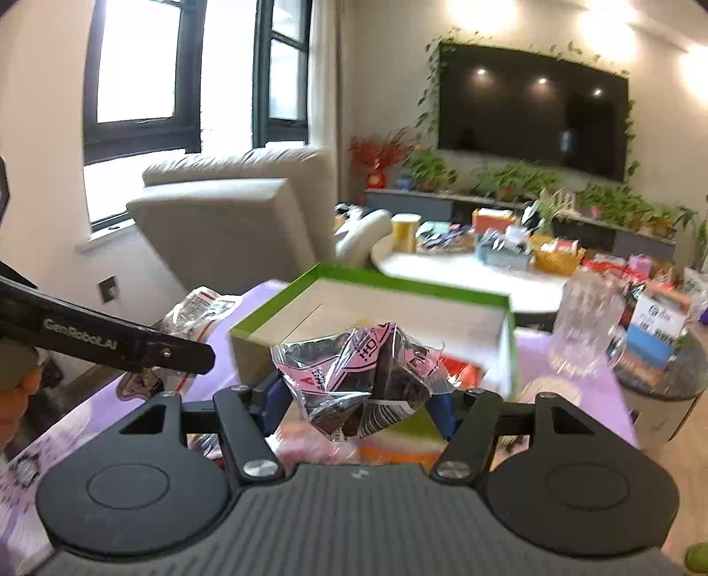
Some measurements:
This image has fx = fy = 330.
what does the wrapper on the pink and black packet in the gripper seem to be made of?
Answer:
thin, shiny plastic film
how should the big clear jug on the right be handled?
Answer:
grip it firmly by the handle or body and set it down gently so it doesn't crack or tip.
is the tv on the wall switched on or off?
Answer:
it looks switched off, since the screen is dark and just reflects some lights.
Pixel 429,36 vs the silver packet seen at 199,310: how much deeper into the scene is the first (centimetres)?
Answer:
169.4
